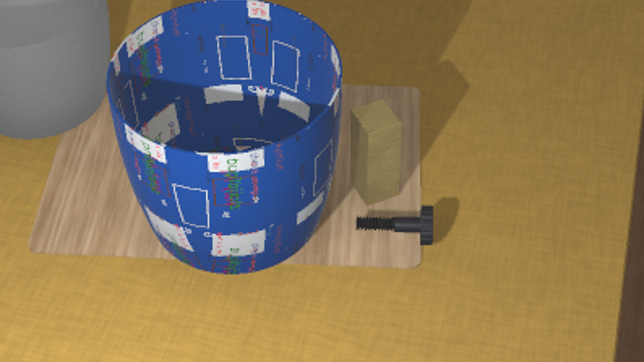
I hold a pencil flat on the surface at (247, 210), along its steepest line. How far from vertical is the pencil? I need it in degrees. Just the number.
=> 4
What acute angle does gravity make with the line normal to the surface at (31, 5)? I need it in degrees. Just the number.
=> 83
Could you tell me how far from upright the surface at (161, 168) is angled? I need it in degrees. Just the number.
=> 1
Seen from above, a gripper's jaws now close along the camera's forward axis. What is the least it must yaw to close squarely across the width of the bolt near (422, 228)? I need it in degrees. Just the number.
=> 3
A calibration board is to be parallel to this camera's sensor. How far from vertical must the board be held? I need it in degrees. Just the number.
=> 47
